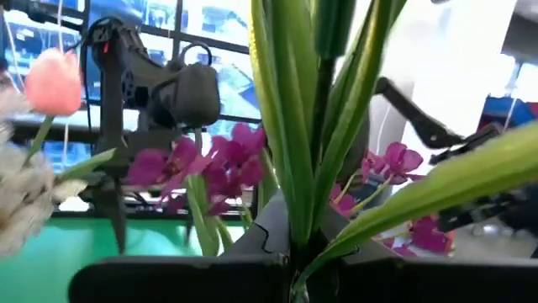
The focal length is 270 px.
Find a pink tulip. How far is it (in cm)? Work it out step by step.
Position in the image: (53, 78)
Edges: (53, 48), (53, 114)
Span in pixels = 114 - 48 = 66 px
True span ~ 4.5 cm
Distance = focal length * true span / span in pixels = 270 * 4.5 / 66 = 18.4 cm
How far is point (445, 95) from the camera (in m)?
2.646
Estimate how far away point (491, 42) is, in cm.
247.0
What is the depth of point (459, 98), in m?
2.600
